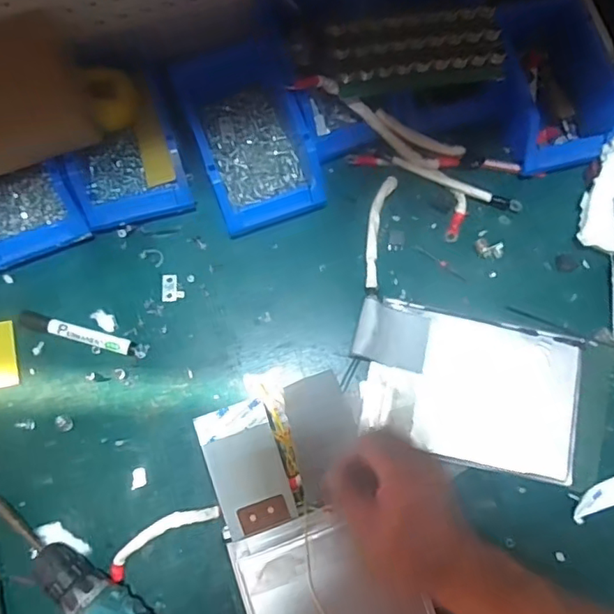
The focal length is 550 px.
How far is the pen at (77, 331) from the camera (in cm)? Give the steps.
Edges: (18, 317), (136, 350)
Physical size across the line of sight ~ 13.3 cm
Size in pixels = sqrt((136 - 18)**2 + (350 - 317)**2) = 123 px
Depth = focal length * physical size / size in pixels = 550 * 13.3 / 123 = 59.5 cm
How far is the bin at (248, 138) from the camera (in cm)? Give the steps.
Edges: (221, 50), (284, 220)
Physical size across the line of sight ~ 20.2 cm
Size in pixels = sqrt((284 - 221)**2 + (220 - 50)**2) = 181 px
Depth = focal length * physical size / size in pixels = 550 * 20.2 / 181 = 61.4 cm
